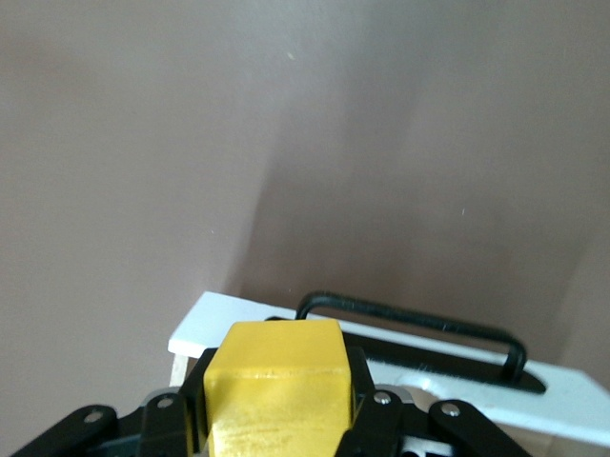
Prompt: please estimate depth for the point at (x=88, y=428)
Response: 100 millimetres

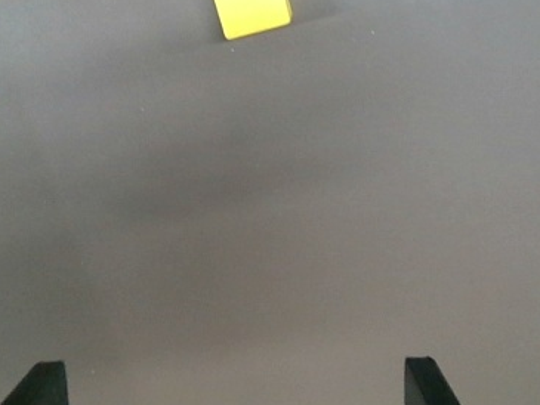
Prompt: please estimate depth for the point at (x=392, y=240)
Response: 525 millimetres

